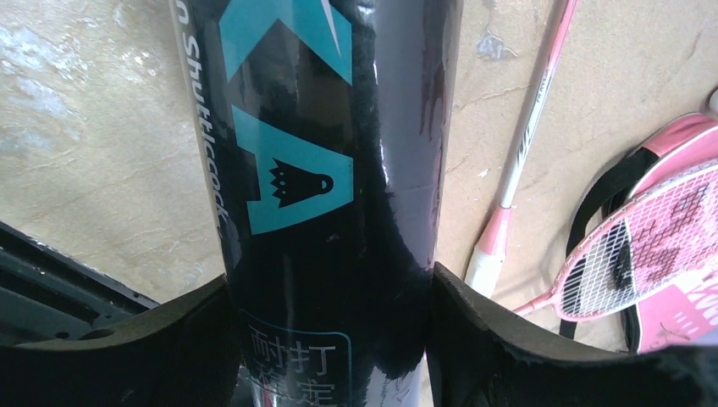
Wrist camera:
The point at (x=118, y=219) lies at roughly 19 cm from the camera.
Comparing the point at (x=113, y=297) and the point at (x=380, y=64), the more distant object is the point at (x=113, y=297).
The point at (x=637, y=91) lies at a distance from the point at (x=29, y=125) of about 35 cm.
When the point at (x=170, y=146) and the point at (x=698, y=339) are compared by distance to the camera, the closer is the point at (x=170, y=146).
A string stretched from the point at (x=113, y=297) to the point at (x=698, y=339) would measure 100 cm.
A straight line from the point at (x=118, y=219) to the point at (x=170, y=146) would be 5 cm long.
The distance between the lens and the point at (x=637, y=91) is 25 cm.
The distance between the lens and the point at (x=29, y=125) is 15 cm.
